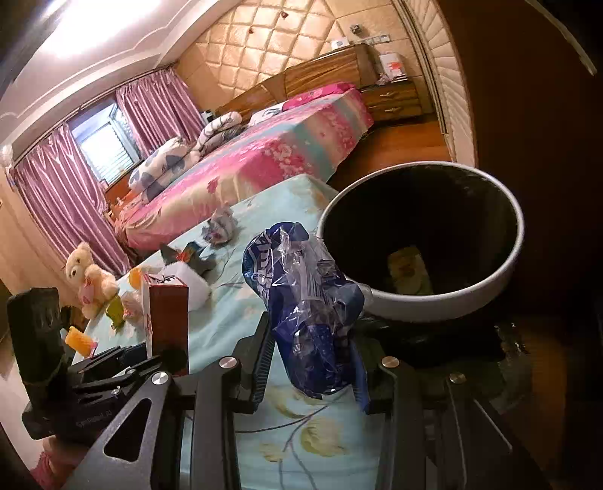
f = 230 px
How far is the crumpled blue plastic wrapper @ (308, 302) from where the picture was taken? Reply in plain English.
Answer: The crumpled blue plastic wrapper @ (308, 302) sits about 10.1 cm away.
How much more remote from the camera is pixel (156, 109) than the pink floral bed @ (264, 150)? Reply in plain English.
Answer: Pixel (156, 109) sits 123.5 cm further back.
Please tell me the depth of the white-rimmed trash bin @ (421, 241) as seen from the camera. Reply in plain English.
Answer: The white-rimmed trash bin @ (421, 241) sits about 28.1 cm away.
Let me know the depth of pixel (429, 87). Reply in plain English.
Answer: Maybe 151.1 cm.
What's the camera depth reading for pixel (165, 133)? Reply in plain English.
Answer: The camera is 226.6 cm from pixel (165, 133).
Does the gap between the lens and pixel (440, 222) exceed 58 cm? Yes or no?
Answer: no
